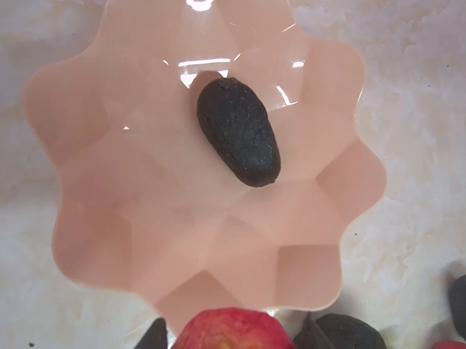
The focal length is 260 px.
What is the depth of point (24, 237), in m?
0.201
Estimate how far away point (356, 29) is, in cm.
29.3
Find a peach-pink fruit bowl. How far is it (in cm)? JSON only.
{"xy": [165, 231], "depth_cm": 20.7}
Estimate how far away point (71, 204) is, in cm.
16.4
